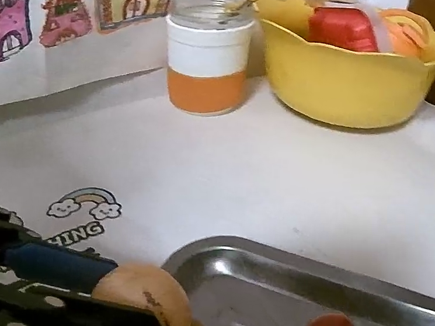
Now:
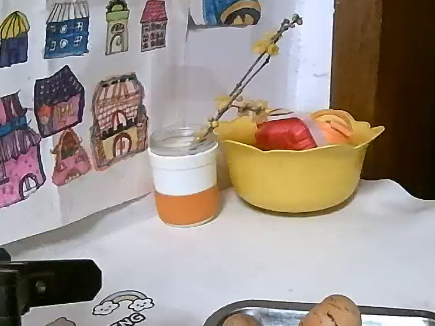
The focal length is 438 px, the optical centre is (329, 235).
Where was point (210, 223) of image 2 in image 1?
[227, 115]
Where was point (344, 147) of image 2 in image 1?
[410, 61]
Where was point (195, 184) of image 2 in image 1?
[217, 67]
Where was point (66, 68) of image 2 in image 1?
out of view
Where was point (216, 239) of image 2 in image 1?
[226, 139]
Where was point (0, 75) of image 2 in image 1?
out of view
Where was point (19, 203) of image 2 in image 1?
out of view
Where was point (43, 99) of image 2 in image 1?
out of view
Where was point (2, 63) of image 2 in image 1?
out of view
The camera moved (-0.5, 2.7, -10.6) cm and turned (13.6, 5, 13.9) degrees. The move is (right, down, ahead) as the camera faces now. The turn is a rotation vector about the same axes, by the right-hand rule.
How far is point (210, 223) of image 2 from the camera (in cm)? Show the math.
Match in image 1: (227, 115)
Lens distortion: too large to triangulate
Depth by eye: about 51.7 cm
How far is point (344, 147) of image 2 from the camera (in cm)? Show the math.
Match in image 1: (410, 61)
Lens distortion: too large to triangulate
Depth by eye: about 48.0 cm
